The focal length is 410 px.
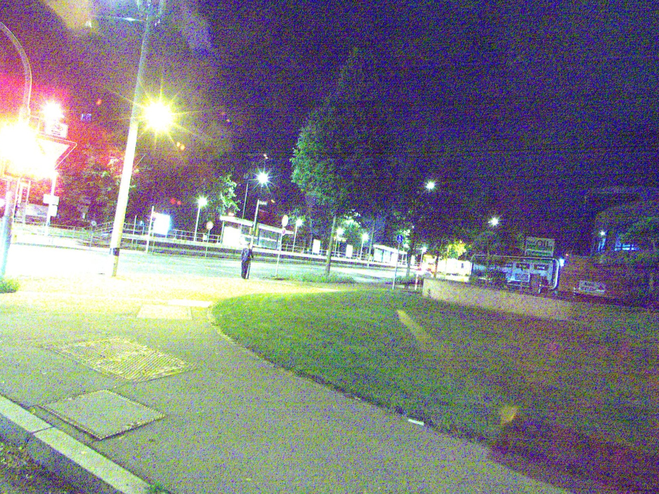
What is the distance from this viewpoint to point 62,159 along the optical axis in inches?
351

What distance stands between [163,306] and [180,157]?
72.1 m

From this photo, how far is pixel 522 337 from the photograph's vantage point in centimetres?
602

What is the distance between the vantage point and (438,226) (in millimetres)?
37860

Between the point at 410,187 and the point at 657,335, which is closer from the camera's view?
the point at 657,335

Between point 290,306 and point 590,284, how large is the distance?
60.1 metres

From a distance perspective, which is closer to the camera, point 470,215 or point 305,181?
point 305,181

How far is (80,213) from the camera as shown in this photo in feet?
242

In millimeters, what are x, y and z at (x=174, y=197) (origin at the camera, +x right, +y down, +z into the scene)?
(-24131, -7407, 62955)

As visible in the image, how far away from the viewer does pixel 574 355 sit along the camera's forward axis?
5.50 metres

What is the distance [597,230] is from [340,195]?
4798 centimetres

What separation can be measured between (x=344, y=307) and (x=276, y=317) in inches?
52.3

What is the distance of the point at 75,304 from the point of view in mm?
7552

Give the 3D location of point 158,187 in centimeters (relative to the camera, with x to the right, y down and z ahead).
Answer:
(-2947, -980, 6965)

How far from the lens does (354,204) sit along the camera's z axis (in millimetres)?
23834

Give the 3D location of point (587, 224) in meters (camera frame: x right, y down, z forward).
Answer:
(36.09, -3.06, 57.94)

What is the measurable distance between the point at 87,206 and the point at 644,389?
68.9 metres

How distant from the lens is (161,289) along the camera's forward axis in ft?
36.3

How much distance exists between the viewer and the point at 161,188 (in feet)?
231

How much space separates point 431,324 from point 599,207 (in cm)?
6215

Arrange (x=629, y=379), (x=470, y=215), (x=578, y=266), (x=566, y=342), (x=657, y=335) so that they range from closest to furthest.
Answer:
1. (x=629, y=379)
2. (x=566, y=342)
3. (x=657, y=335)
4. (x=470, y=215)
5. (x=578, y=266)

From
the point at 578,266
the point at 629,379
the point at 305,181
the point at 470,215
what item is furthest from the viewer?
the point at 578,266

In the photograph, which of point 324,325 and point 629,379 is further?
point 324,325
